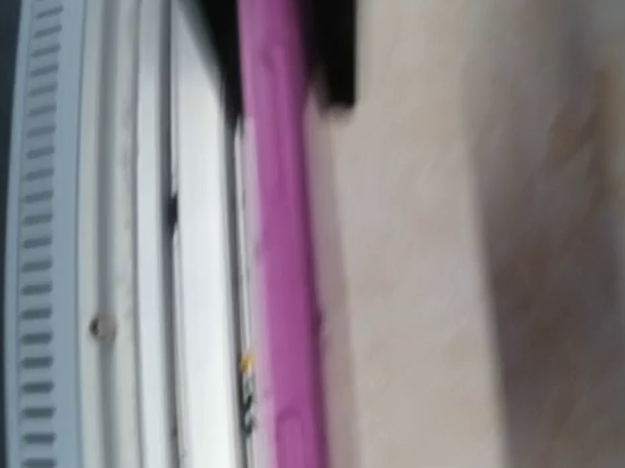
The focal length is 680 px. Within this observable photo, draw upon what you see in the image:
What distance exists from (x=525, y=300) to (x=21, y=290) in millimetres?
218

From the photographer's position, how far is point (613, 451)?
223 mm

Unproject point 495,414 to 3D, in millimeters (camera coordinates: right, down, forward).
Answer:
(67, 66, 236)

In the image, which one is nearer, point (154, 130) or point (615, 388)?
point (615, 388)

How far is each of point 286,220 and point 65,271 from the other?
232 millimetres

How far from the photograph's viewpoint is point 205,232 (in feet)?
0.912

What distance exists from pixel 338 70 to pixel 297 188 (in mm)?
27

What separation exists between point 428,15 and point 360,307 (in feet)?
0.408

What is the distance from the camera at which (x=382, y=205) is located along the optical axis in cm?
26.2

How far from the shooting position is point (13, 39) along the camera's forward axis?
0.327 m

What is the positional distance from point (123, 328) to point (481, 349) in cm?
14.6

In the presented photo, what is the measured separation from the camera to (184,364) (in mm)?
269

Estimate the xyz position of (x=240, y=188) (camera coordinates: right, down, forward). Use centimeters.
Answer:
(-3.0, -1.9, 27.8)

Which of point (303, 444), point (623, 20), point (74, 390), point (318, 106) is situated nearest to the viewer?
point (303, 444)

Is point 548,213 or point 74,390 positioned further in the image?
point 74,390

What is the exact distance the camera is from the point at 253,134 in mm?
88

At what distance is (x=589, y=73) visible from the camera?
0.826 feet

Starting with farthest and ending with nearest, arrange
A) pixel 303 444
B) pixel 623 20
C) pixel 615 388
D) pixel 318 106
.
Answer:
1. pixel 623 20
2. pixel 615 388
3. pixel 318 106
4. pixel 303 444

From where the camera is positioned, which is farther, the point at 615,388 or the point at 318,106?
the point at 615,388

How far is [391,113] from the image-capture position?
269 millimetres

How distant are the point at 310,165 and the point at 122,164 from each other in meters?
0.221

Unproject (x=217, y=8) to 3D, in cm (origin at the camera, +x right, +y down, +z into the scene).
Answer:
(-1.4, -3.3, 9.6)

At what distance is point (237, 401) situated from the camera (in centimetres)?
26.1
